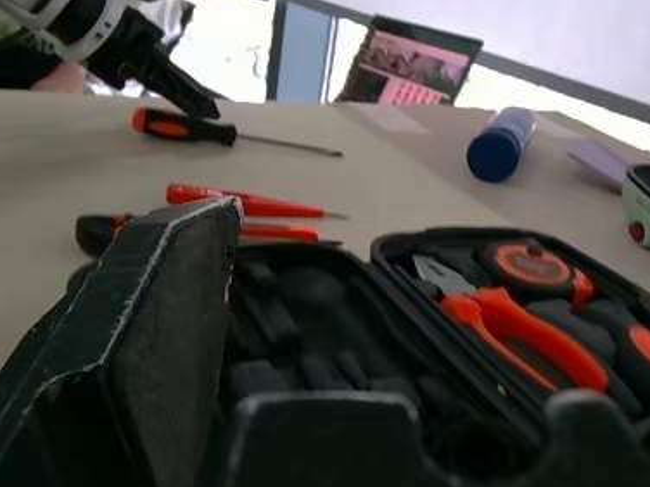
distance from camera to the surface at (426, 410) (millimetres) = 269
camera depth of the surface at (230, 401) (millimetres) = 255
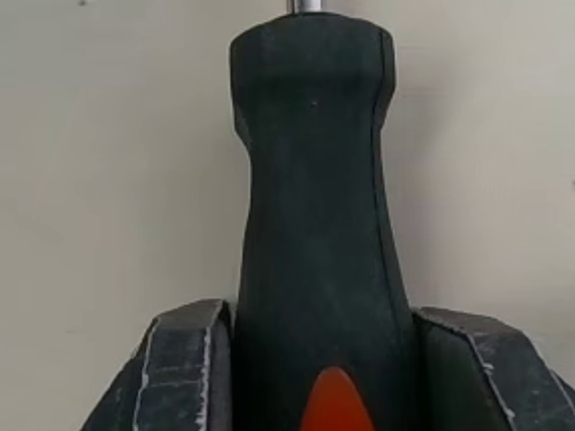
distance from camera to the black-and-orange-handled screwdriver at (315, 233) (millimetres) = 95
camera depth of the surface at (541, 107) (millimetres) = 113
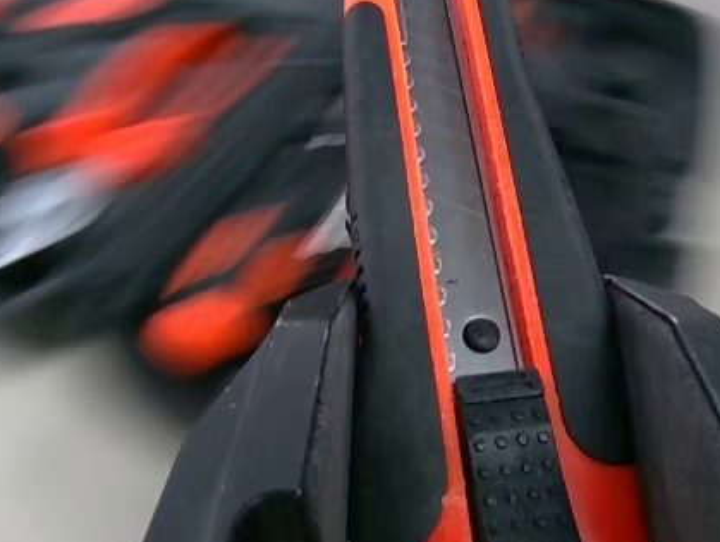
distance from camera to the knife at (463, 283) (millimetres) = 94
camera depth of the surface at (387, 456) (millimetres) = 78
